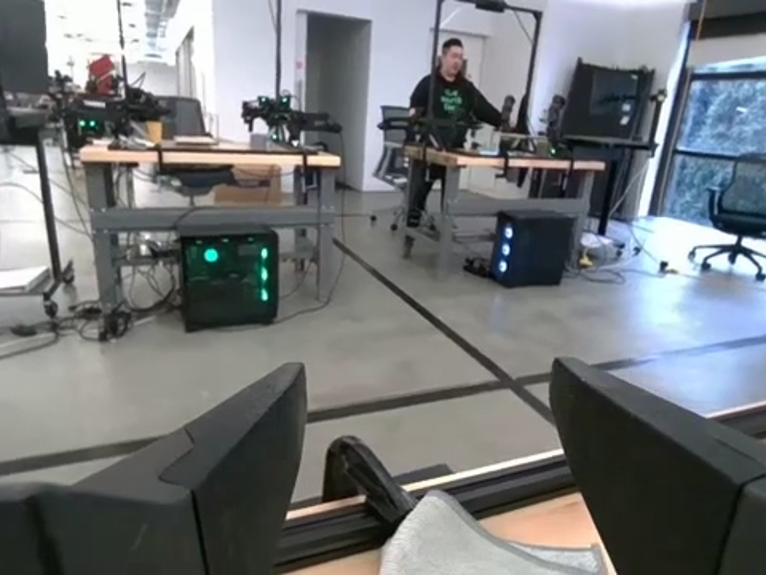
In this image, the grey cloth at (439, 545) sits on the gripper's right.
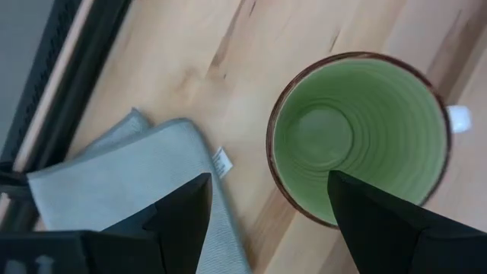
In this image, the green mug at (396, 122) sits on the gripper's right.
